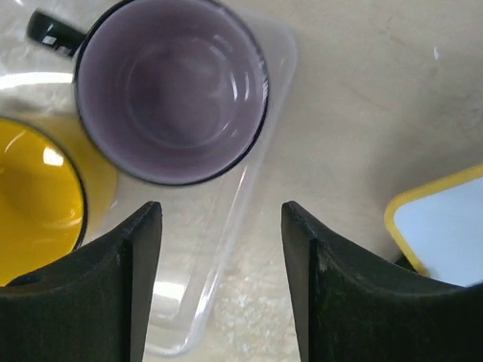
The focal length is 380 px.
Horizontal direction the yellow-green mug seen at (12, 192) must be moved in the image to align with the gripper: right.
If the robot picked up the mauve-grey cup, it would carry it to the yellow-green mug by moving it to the left in the frame.
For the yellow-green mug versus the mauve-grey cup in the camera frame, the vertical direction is down.
